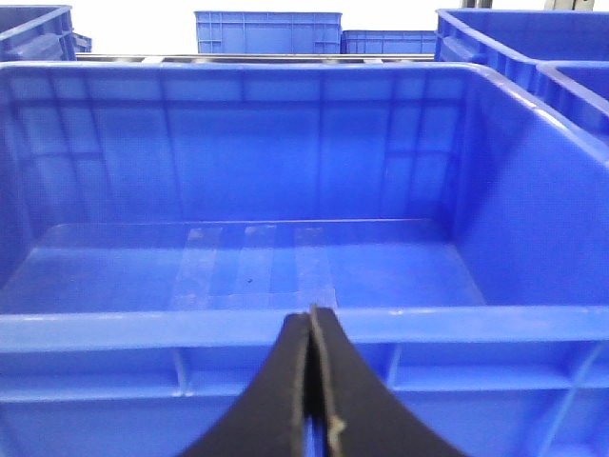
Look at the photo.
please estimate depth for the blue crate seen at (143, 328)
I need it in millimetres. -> 147 millimetres
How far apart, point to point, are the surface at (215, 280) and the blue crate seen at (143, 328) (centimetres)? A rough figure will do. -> 25 centimetres
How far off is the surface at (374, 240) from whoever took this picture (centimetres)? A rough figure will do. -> 44 centimetres
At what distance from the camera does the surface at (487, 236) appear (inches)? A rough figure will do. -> 15 inches
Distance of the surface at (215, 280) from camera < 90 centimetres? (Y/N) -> Y
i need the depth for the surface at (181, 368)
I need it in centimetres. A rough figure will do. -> 16 centimetres
